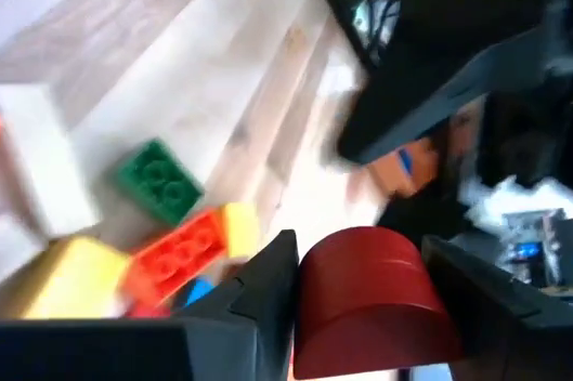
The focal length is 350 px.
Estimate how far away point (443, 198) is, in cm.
18.3
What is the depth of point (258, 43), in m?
0.35
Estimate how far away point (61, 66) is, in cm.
19.3
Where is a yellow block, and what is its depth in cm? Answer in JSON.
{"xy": [69, 288], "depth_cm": 15.6}
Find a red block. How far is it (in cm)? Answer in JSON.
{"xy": [176, 258], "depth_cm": 21.2}
